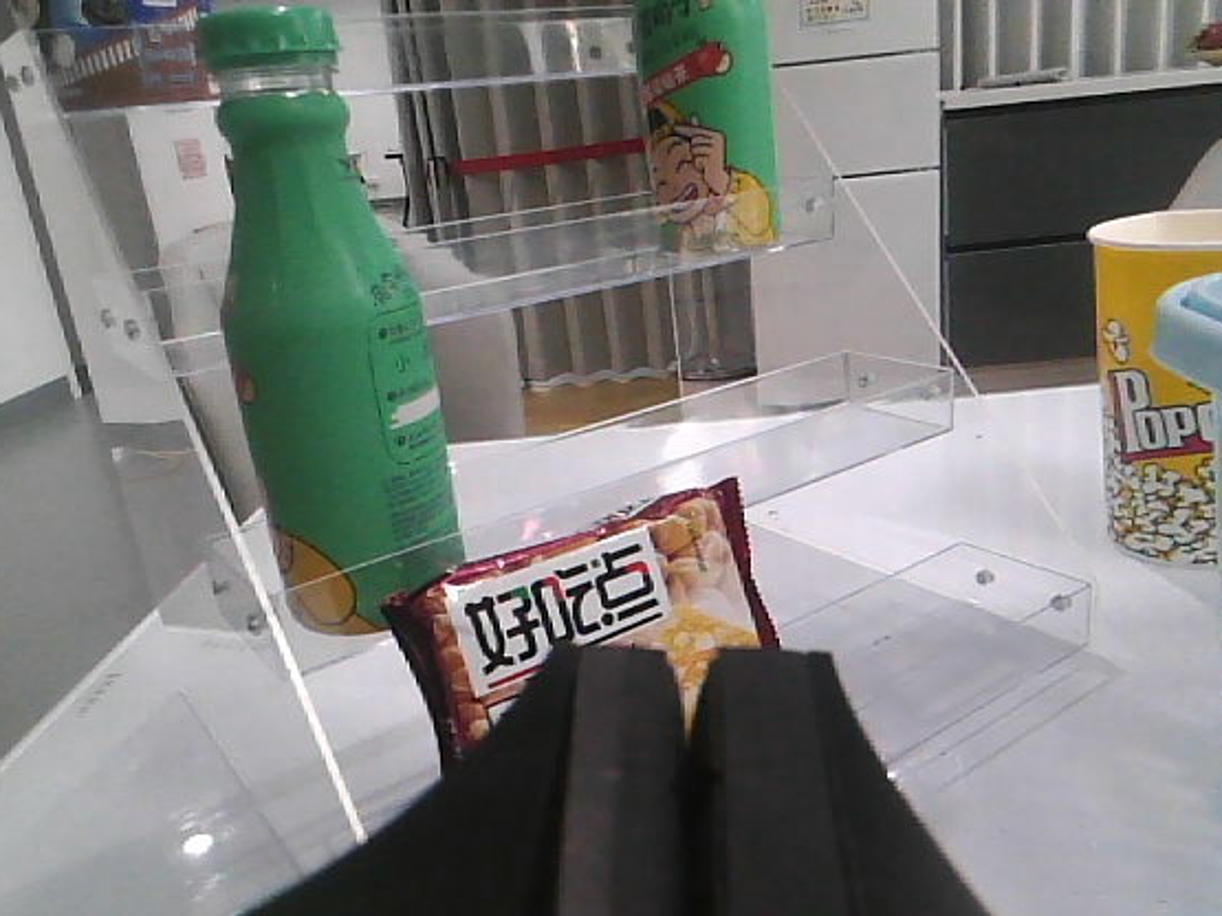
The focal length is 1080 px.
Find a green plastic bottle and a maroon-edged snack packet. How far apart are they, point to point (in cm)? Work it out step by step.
Green plastic bottle: pixel (322, 307), depth: about 34.6 cm
Maroon-edged snack packet: pixel (655, 578), depth: about 38.9 cm
Difference across the image: about 13.8 cm
Depth difference = 38.9 - 34.6 = 4.3 cm
Straight-line distance = sqrt(difference across the image^2 + depth difference^2) = sqrt(13.8^2 + 4.3^2) = 14.5 cm
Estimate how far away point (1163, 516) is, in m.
0.59
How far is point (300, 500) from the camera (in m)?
0.37
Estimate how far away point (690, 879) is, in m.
0.08
